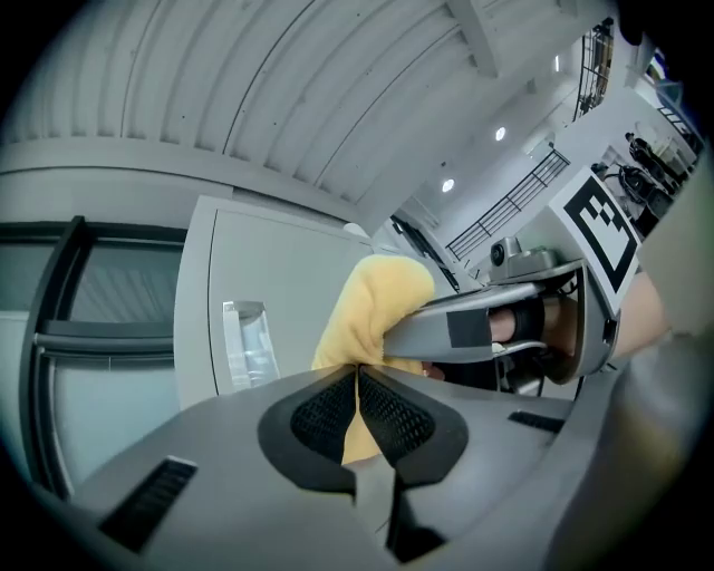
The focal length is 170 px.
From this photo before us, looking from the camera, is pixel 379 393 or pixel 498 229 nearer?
pixel 379 393

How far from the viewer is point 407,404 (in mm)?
63

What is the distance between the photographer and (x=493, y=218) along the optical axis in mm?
5030

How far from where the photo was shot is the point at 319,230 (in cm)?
33.1

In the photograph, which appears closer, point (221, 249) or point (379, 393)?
point (379, 393)

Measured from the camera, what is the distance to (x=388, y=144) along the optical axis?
121.1 cm

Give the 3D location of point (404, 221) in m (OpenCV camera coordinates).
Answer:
(1.633, -2.103, 5.429)

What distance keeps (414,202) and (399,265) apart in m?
5.884

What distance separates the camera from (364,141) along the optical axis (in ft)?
3.704

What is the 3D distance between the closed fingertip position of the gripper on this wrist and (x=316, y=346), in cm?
9.6

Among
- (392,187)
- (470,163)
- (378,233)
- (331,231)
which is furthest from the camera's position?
(470,163)

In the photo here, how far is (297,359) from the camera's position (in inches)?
6.44

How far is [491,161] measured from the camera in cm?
436.4

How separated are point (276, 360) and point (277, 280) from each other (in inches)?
3.92

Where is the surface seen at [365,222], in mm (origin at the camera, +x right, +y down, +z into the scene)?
(91, -610, 1635)

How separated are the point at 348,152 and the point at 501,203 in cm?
673.8

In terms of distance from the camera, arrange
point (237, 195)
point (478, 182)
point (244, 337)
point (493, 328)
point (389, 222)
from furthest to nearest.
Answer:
point (478, 182) > point (389, 222) > point (237, 195) > point (244, 337) > point (493, 328)

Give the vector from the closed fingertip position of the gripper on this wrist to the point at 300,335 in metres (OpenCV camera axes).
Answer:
(-0.071, 0.006, 0.072)

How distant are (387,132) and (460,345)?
5.441 ft

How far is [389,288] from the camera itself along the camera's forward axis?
3.49 inches

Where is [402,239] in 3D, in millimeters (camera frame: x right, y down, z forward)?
(721, -693, 2558)

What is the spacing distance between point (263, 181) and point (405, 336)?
4.181 feet

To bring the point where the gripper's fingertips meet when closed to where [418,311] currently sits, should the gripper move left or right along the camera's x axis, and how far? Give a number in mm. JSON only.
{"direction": "right", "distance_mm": 29}

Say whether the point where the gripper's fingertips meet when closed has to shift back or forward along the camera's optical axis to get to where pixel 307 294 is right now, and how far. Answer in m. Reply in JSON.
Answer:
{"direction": "forward", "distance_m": 0.112}

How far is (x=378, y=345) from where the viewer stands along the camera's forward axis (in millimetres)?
95

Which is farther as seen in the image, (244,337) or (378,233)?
(378,233)

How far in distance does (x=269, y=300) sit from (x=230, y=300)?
0.043m
